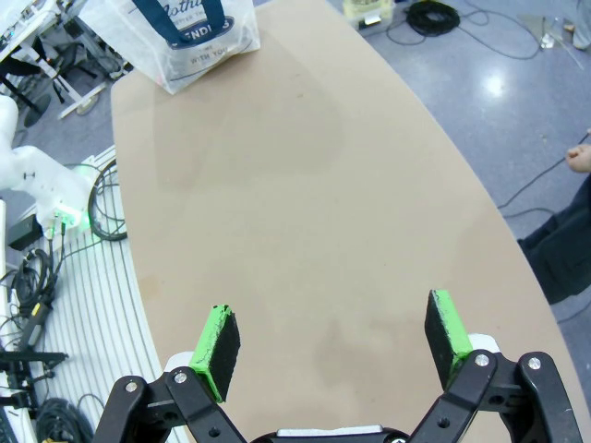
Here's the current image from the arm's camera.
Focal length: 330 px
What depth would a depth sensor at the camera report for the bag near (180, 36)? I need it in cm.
54.4 cm
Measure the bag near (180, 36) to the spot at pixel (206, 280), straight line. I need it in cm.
46.0 cm
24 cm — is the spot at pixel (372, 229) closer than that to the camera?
no
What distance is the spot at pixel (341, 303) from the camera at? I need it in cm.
47.9 cm
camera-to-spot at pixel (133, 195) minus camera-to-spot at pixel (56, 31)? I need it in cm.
-95.3 cm
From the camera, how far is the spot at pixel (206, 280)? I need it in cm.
52.6 cm
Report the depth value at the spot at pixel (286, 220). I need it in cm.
53.4 cm
